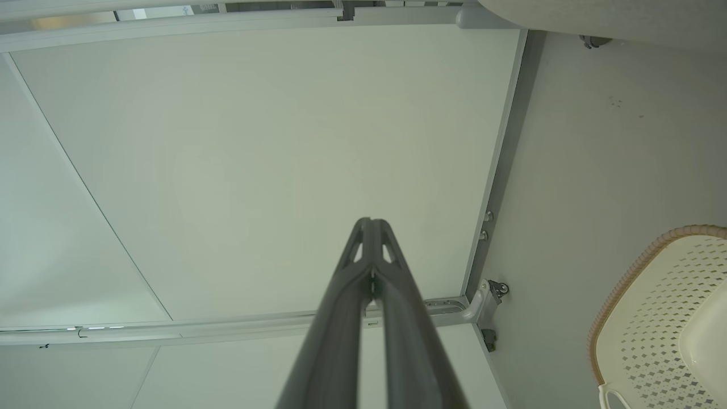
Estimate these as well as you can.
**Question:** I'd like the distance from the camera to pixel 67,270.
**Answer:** 91.4 centimetres

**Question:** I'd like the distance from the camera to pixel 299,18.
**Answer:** 60.5 centimetres

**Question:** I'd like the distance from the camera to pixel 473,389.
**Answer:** 83.0 centimetres

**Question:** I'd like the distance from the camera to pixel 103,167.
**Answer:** 73.6 centimetres

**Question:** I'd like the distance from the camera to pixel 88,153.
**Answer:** 71.1 centimetres

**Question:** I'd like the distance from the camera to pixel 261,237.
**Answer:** 90.3 centimetres

